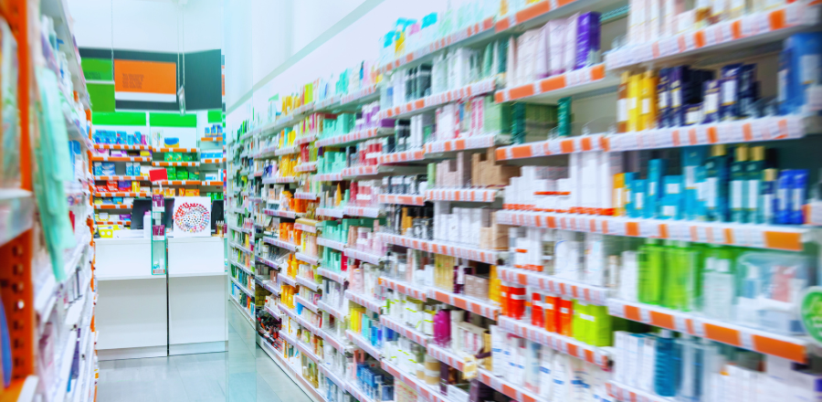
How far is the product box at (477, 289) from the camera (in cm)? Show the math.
Edges: (480, 275), (480, 299)
Actual size: about 13.7 cm
Apparent size = 299 - 275 = 24 px
Focal length: about 560 px
Distance from the camera = focal length * actual size / apparent size = 560 * 13.7 / 24 = 319.7 cm
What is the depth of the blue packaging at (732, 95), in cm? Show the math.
Edges: (731, 64), (728, 120)
Actual size: about 18.8 cm
Apparent size = sqrt((731 - 728)^2 + (120 - 64)^2) = 56 px
Distance from the camera = focal length * actual size / apparent size = 560 * 18.8 / 56 = 188.0 cm
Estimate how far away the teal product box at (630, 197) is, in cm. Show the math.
Edges: (631, 172), (628, 216)
Actual size: about 17.8 cm
Apparent size = sqrt((631 - 628)^2 + (216 - 172)^2) = 44 px
Distance from the camera = focal length * actual size / apparent size = 560 * 17.8 / 44 = 226.5 cm
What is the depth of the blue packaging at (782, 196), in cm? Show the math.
Edges: (786, 169), (781, 224)
Actual size: about 17.0 cm
Apparent size = sqrt((786 - 781)^2 + (224 - 169)^2) = 55 px
Distance from the camera = focal length * actual size / apparent size = 560 * 17.0 / 55 = 173.1 cm
